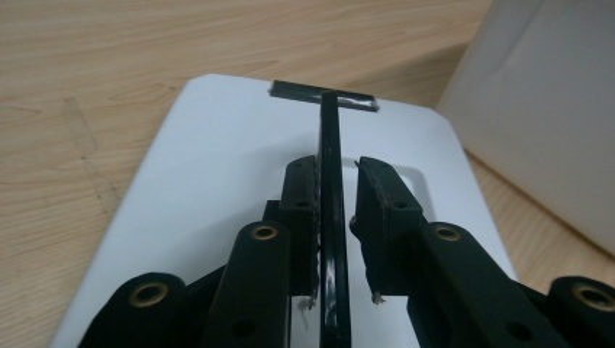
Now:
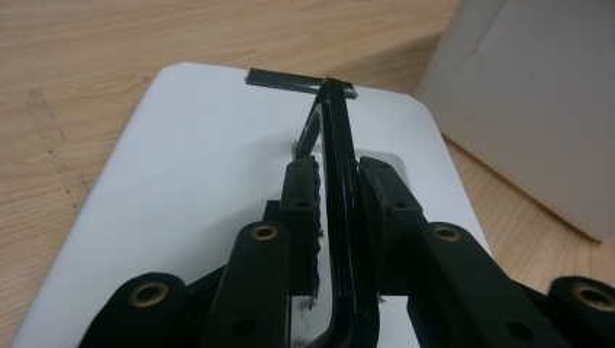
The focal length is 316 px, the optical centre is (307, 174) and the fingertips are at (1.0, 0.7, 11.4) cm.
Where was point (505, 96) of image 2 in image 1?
[530, 112]
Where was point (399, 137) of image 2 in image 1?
[421, 151]
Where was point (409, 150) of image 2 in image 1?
[431, 164]
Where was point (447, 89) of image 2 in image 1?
[470, 103]
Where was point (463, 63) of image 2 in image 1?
[488, 77]
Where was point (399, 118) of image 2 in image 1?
[421, 132]
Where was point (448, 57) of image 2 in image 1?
[473, 71]
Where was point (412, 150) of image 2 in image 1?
[434, 164]
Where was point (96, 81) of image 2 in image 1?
[126, 90]
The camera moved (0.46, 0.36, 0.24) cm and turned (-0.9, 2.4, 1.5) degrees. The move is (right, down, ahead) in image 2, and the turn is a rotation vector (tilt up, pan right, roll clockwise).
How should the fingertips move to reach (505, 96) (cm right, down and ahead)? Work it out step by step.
Same point in image 1: (530, 112)
Lens distortion: small
Corrected for the turn = (530, 112) rotated by (0.9, -2.4, -1.5) degrees = (510, 103)
Parallax in y = 103 - 96 = 7 px, too small to triangulate
Estimated depth ≈ 18.8 cm
Right of the camera = (x - centre x) · depth / focal length = (505 - 307) · 18.8 / 316 = 11.8 cm
Down from the camera = (y - centre y) · depth / focal length = (96 - 174) · 18.8 / 316 = -4.6 cm
From the fingertips = (right, down, depth) - fingertips = (11.8, -4.6, 18.8) - (1.0, 0.7, 11.4) = (10.8, -5.3, 7.4) cm
Is that point where the fingertips would close? no
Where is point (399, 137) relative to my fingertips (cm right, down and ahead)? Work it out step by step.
Same point in image 1: (421, 151)
Lens distortion: small
Corrected for the turn = (421, 151) rotated by (0.9, -2.4, -1.5) degrees = (406, 144)
Parallax in x = 406 - 399 = 7 px, too small to triangulate
Estimated depth ≈ 18.8 cm
Right of the camera = (x - centre x) · depth / focal length = (399 - 307) · 18.8 / 316 = 5.5 cm
Down from the camera = (y - centre y) · depth / focal length = (137 - 174) · 18.8 / 316 = -2.2 cm
From the fingertips = (right, down, depth) - fingertips = (5.5, -2.2, 18.8) - (1.0, 0.7, 11.4) = (4.5, -2.9, 7.4) cm
Is that point where the fingertips would close? no
